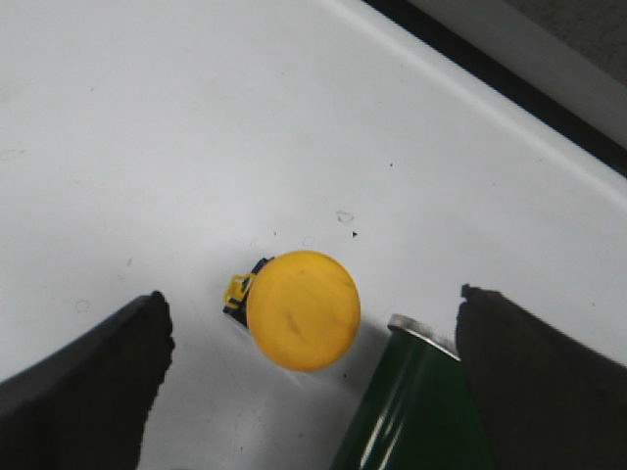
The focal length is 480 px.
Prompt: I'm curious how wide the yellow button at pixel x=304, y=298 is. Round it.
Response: approx. 4 cm

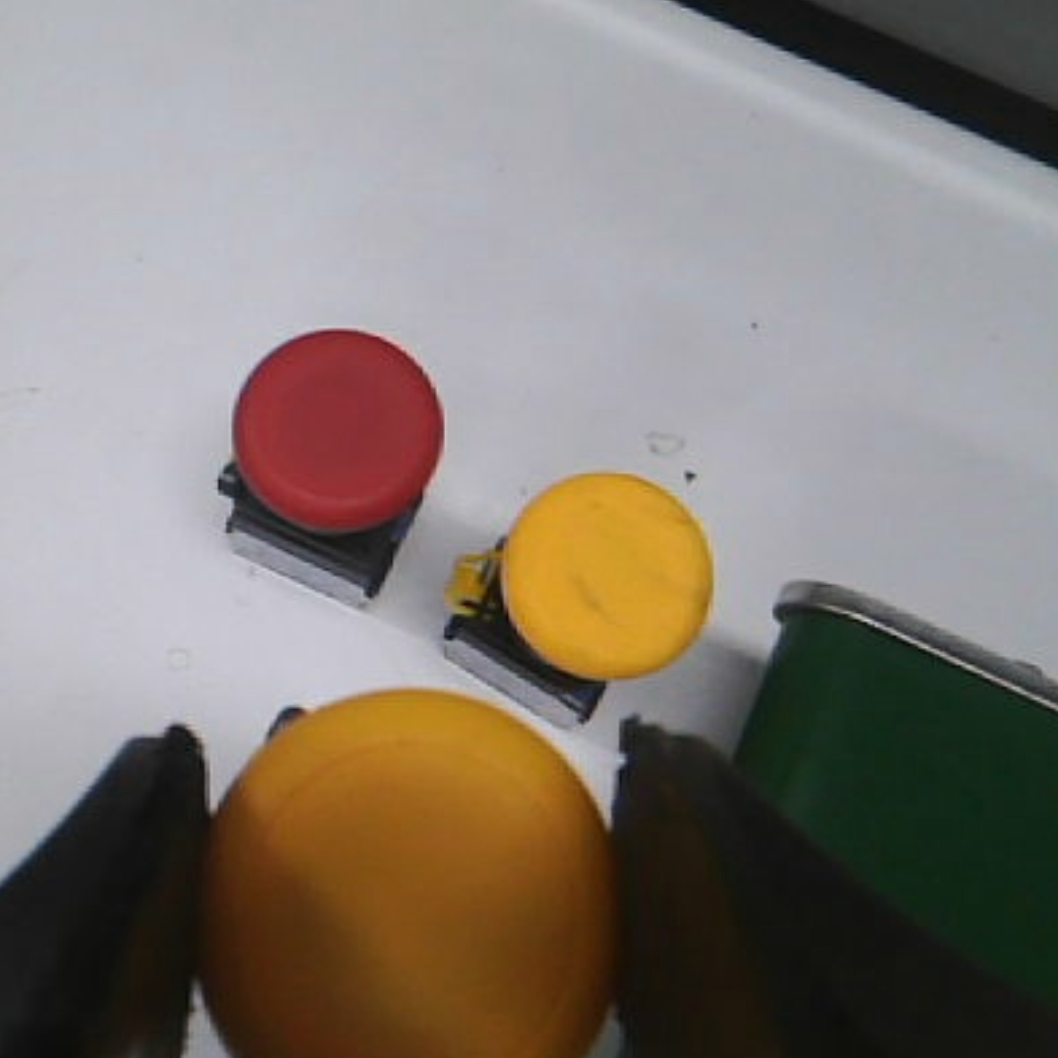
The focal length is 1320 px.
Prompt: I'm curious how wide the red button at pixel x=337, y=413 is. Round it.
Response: approx. 4 cm

